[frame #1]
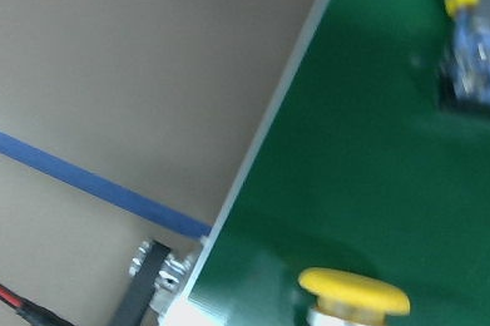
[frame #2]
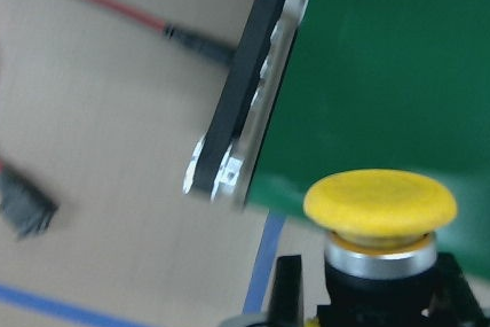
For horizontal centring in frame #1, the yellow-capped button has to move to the left.
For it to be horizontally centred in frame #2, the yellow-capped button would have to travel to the left.
